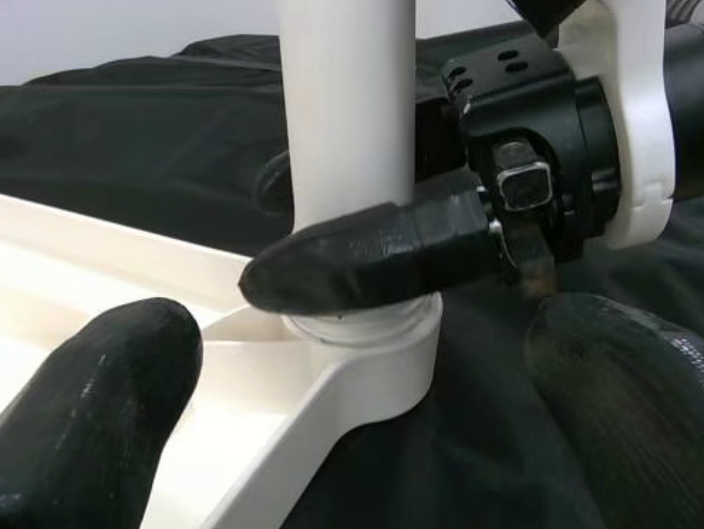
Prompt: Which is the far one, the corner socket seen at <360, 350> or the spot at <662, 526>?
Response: The corner socket seen at <360, 350>.

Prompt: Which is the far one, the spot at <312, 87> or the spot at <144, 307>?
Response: The spot at <312, 87>.

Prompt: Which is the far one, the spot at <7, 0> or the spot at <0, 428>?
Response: The spot at <7, 0>.

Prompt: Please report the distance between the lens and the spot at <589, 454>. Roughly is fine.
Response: 82 mm.

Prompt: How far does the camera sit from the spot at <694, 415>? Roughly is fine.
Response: 65 mm.

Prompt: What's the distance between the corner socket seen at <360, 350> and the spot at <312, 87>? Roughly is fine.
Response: 80 mm.

